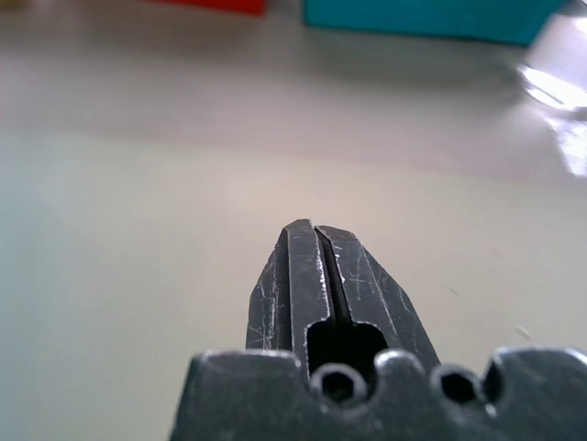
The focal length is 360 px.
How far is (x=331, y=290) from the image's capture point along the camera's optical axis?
0.219 ft

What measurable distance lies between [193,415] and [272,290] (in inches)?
1.12

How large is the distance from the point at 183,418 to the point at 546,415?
0.146 ft

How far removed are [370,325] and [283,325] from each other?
1.4 centimetres

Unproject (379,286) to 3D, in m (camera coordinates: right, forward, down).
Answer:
(0.017, 0.069, 0.012)

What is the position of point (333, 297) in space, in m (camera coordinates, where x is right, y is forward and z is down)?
(0.008, 0.065, 0.014)

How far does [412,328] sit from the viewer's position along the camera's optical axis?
62 millimetres

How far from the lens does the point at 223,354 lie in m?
0.052

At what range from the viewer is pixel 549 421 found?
4.4 cm

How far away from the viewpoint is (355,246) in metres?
0.076

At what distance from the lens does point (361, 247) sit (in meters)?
0.076

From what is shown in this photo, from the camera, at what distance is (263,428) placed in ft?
0.136

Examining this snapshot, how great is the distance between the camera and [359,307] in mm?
63

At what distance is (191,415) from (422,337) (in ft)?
0.128

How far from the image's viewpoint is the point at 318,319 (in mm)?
59

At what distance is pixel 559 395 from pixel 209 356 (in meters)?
0.047

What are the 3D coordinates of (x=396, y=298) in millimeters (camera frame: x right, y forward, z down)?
(20, 67, 15)
